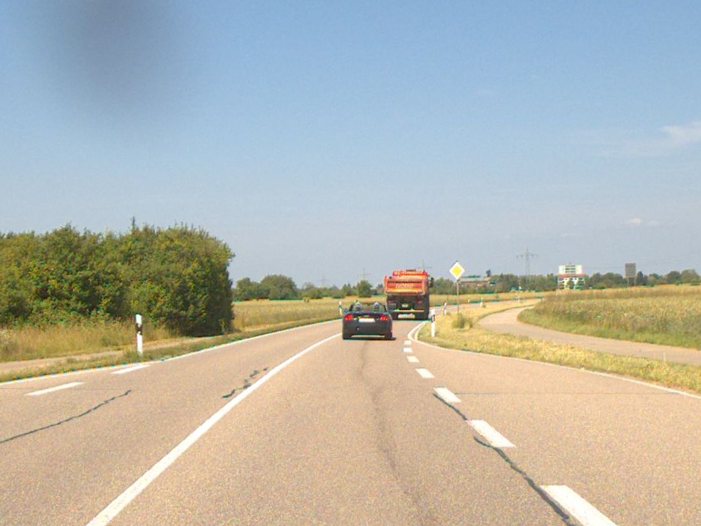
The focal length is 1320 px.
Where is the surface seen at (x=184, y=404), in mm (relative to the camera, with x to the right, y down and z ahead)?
(-2342, 1900, 18638)

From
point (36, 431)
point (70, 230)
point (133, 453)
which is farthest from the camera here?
point (70, 230)

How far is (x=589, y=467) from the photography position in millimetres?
12212

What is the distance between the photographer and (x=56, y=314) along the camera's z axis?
61.3 metres

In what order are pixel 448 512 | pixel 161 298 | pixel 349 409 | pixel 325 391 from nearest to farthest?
pixel 448 512 → pixel 349 409 → pixel 325 391 → pixel 161 298

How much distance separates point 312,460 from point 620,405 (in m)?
7.67

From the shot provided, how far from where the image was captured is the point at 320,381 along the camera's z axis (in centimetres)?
2413

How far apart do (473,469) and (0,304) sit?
4782cm

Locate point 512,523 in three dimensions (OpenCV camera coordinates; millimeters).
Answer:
(1107, 1702, 9040)

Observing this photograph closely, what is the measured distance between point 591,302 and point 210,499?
5867 cm

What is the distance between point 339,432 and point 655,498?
18.1 ft

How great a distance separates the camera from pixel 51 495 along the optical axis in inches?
401

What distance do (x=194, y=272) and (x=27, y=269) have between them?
1153 centimetres

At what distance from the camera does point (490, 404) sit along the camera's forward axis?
760 inches

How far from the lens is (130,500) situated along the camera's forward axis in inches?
393

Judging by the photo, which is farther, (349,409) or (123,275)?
(123,275)

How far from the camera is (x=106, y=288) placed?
63.1 m

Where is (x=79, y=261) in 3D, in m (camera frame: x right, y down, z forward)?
(-12.82, -0.08, 62.70)

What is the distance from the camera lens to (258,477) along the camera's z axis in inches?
444

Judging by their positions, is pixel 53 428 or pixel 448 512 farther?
pixel 53 428

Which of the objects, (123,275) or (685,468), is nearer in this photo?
(685,468)

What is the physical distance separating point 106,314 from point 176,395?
143ft

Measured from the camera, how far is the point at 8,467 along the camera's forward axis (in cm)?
1181
